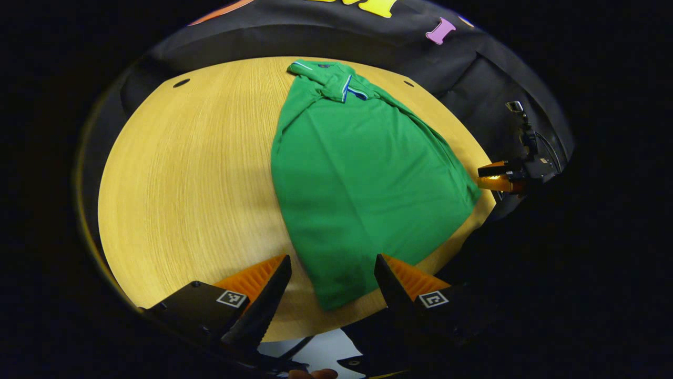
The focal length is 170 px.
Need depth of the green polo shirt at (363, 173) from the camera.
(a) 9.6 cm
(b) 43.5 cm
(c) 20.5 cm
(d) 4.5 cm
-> c
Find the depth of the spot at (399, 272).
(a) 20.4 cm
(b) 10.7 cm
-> b
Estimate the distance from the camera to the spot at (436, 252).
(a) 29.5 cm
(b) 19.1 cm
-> b
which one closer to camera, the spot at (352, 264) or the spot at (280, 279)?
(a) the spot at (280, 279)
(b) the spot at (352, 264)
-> a
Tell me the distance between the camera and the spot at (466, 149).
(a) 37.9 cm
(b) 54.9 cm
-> a
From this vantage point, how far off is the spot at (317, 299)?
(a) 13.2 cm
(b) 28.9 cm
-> a
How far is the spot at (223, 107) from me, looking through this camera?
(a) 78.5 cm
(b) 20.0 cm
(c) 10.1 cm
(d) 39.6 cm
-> b
